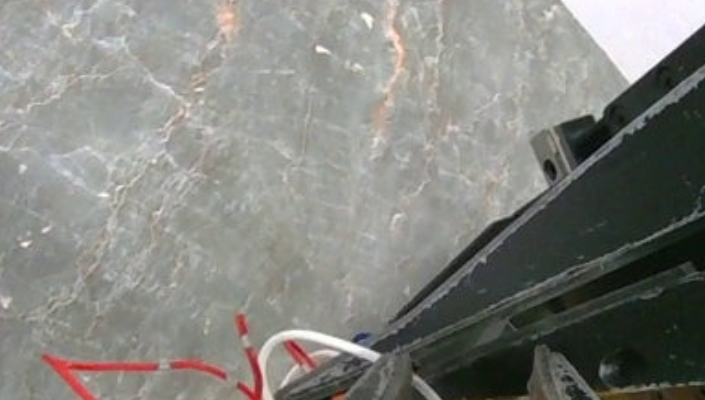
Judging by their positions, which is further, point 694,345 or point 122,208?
point 122,208

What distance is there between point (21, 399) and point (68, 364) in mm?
22

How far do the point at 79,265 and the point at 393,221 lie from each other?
17.1 cm

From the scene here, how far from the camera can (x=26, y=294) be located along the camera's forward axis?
34.6cm

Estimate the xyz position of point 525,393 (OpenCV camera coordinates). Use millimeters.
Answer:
(34, 38, 151)

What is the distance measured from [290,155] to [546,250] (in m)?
0.303

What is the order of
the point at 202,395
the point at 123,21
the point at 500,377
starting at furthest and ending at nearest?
the point at 123,21 > the point at 202,395 > the point at 500,377

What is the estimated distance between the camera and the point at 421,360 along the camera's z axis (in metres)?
0.163

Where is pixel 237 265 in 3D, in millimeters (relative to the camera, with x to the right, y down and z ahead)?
(-54, 33, 398)

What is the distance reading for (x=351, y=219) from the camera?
1.452ft

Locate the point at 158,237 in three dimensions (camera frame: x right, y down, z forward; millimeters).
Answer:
(-87, 18, 384)

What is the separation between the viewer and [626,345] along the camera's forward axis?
0.137 m

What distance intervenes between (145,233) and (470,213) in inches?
7.85

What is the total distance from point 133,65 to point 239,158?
0.218ft

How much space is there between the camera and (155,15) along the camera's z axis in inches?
17.03

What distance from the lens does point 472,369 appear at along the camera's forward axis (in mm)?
156

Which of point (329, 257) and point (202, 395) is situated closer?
point (202, 395)

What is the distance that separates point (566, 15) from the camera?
63.0 centimetres

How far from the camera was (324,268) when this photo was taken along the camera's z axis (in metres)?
0.422

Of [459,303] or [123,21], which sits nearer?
[459,303]

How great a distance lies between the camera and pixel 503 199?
1.677 ft

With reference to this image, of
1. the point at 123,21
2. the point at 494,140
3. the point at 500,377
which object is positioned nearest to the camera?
the point at 500,377

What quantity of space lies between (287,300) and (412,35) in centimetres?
21.2
